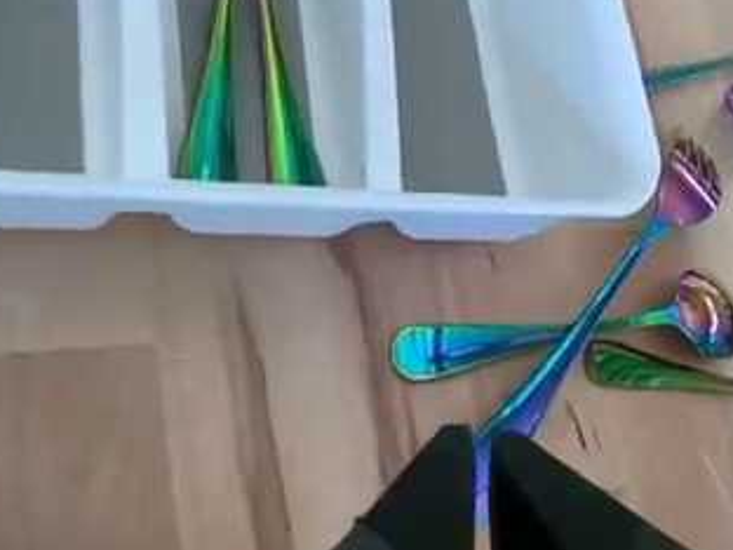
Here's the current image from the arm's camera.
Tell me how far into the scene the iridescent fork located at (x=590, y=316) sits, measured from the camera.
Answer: 227 millimetres.
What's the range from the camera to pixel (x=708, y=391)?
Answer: 236 millimetres.
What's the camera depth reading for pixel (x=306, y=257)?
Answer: 203 millimetres.
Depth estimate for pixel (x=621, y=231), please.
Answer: 247 millimetres.
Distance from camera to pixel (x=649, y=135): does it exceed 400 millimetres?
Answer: No.
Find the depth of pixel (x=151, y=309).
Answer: 184 millimetres.
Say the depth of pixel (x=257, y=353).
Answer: 190 millimetres.
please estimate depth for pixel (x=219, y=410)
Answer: 181 millimetres.
